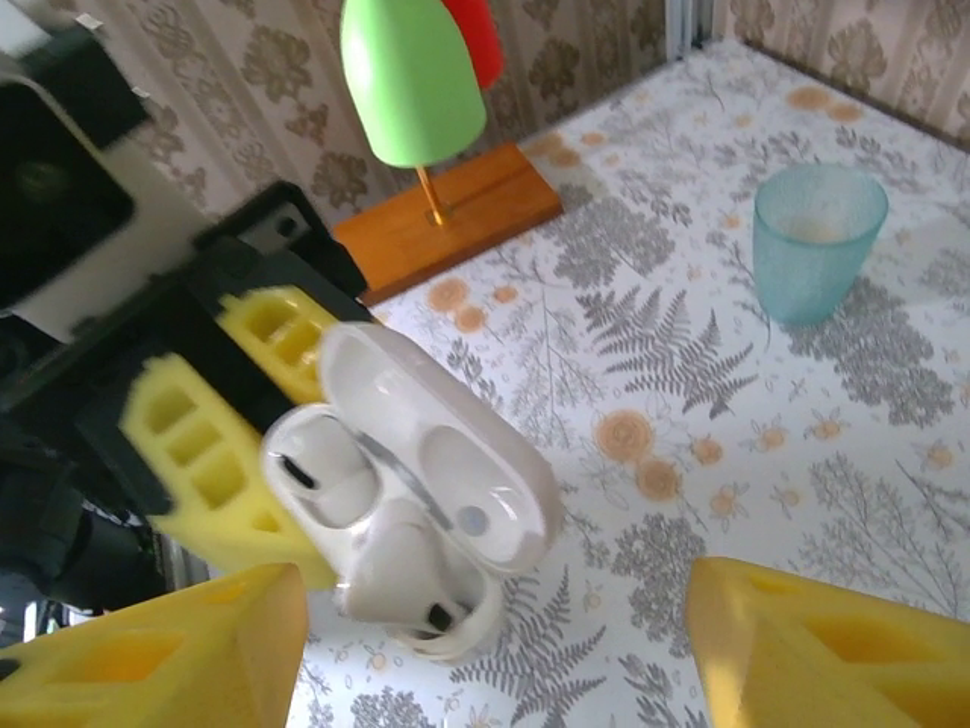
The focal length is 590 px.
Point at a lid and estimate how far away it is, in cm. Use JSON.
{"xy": [487, 486], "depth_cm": 10.1}
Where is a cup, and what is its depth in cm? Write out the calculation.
Position in the image: (820, 213)
Edge pixels: (820, 164), (820, 320)
Apparent size = 320 - 164 = 156 px
Physical size: about 10.8 cm
Distance = focal length * physical size / apparent size = 590 * 10.8 / 156 = 40.8 cm
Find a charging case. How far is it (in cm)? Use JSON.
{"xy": [432, 446], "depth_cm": 10.5}
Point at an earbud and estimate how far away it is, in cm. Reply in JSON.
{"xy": [396, 584], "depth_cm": 11.0}
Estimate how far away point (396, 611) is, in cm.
11.2
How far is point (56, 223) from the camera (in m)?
0.131
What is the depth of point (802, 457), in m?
0.386
